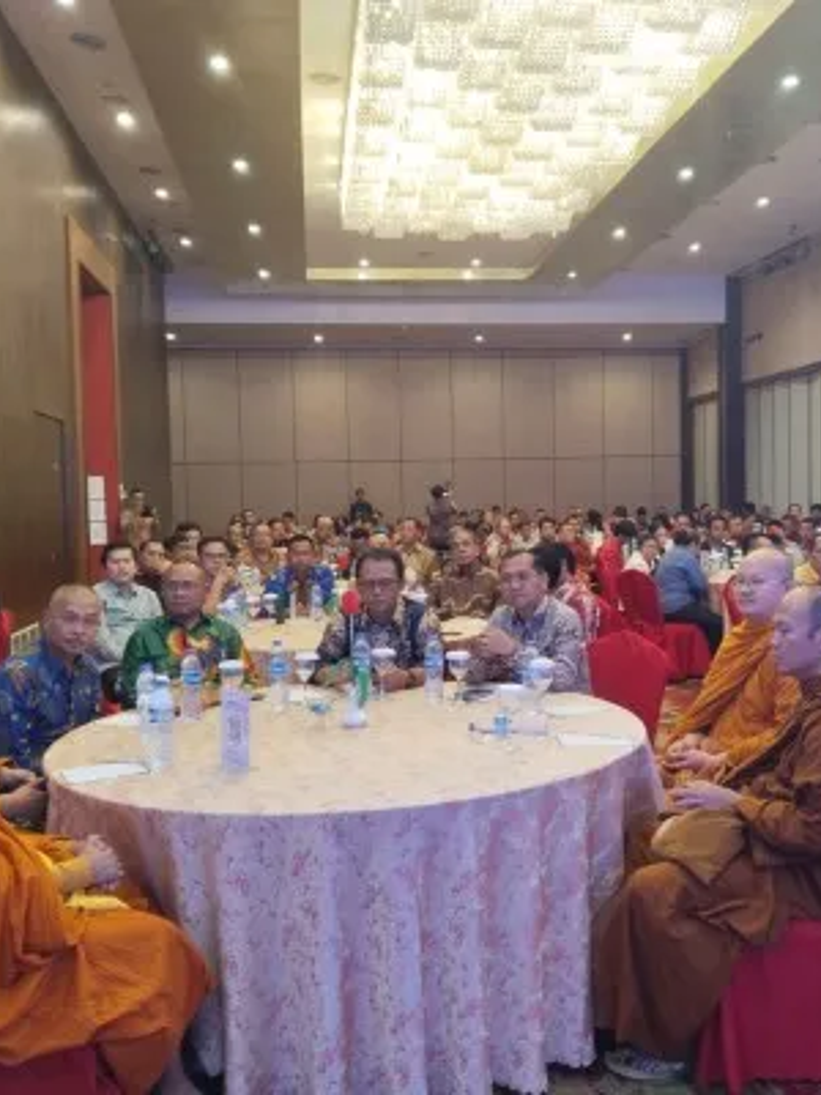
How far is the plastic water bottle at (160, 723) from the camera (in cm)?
302.7
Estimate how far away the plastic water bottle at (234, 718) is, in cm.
294.3
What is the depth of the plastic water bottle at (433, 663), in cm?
387.1
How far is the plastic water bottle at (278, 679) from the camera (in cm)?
378.1
